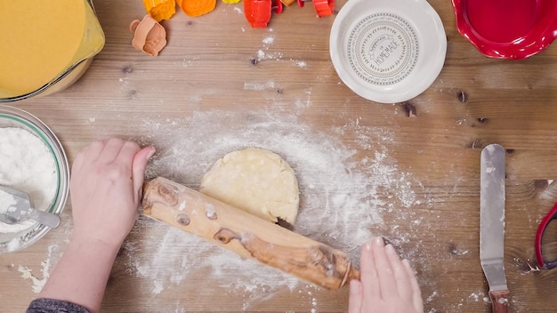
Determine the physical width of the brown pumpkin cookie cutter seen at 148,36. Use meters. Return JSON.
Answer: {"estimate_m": 0.043}
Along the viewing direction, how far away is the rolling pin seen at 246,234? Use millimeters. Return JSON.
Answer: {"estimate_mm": 878}
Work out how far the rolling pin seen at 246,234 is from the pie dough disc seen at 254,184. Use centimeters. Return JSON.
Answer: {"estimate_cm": 7.9}
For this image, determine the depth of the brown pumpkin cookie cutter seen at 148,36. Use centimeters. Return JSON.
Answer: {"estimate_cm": 94.4}
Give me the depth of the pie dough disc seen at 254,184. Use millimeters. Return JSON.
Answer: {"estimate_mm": 934}
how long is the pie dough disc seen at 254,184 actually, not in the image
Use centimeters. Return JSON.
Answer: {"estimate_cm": 11.4}
